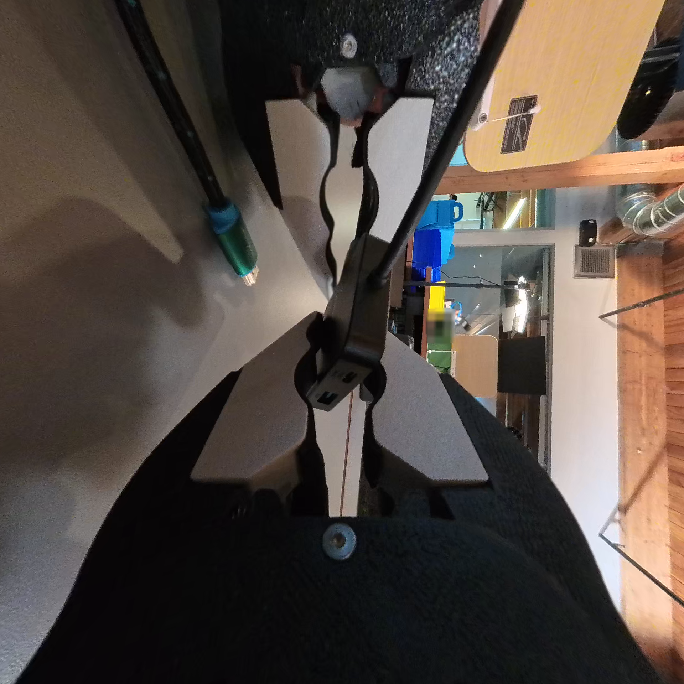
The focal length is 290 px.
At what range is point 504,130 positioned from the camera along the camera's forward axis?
451 millimetres

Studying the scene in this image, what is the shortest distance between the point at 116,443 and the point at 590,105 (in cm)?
68.9

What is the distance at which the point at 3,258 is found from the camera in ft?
0.21

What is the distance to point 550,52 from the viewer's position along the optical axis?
0.40 metres

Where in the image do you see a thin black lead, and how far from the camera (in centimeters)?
[429, 177], 7.9 centimeters

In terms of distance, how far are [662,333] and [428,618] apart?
464.4cm

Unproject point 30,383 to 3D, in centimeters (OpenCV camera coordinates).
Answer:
(-7.7, 1.0, 7.1)

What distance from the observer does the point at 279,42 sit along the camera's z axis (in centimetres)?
9.8

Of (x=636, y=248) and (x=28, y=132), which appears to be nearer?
(x=28, y=132)

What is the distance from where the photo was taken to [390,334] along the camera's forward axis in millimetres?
115

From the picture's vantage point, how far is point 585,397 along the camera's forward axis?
331.2cm

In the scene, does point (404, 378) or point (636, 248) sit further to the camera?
point (636, 248)

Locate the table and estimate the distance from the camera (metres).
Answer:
(92, 185), 0.082 metres

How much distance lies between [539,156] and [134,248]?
61.6 cm

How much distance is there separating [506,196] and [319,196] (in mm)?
5002

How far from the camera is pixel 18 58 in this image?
0.07 metres

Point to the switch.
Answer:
(353,325)

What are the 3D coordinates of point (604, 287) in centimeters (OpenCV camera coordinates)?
(309.4, -64.0, 338.0)

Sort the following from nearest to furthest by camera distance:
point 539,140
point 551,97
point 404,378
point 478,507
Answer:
point 478,507 → point 404,378 → point 551,97 → point 539,140

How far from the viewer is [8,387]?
67 mm
